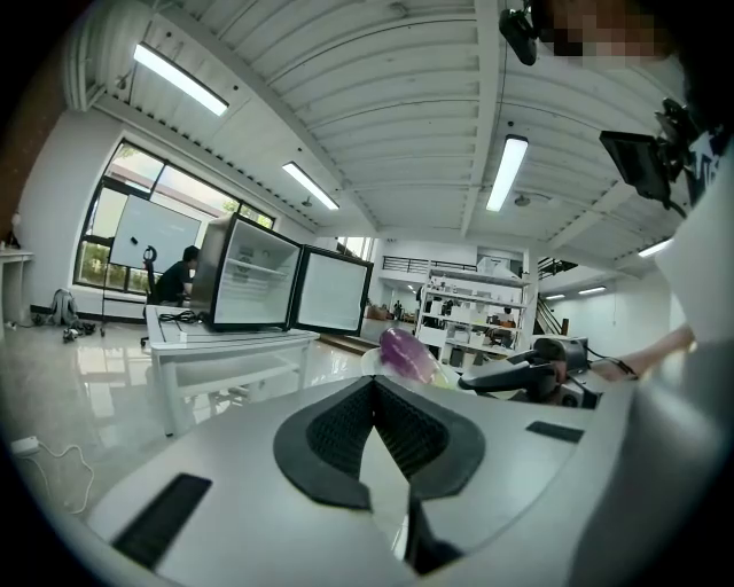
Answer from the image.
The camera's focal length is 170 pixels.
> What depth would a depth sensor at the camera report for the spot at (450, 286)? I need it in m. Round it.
3.0m
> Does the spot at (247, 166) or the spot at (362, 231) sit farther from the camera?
the spot at (362, 231)
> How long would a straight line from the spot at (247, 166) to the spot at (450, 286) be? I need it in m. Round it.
4.3m
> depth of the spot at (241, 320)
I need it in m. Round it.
0.7m
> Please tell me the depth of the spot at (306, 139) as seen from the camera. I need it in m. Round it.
1.7m
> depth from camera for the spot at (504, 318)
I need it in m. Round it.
2.6m
